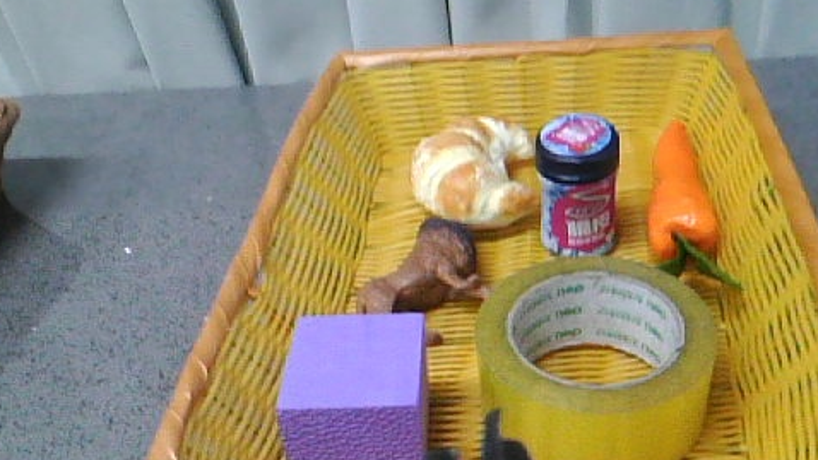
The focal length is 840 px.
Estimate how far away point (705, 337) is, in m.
0.379
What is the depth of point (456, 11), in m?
0.723
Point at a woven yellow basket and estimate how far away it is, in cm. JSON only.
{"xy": [796, 447], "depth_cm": 35.6}
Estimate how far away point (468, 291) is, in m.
0.476
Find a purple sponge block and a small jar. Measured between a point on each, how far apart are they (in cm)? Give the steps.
Purple sponge block: at (355, 387), depth ≈ 35.1 cm
Small jar: at (575, 142), depth ≈ 46.8 cm
Difference across the image ≈ 16.2 cm
Depth difference = 46.8 − 35.1 = 11.7 cm
Distance = √(difference across the image² + depth difference²) = √(16.2² + 11.7²) = 20.0 cm
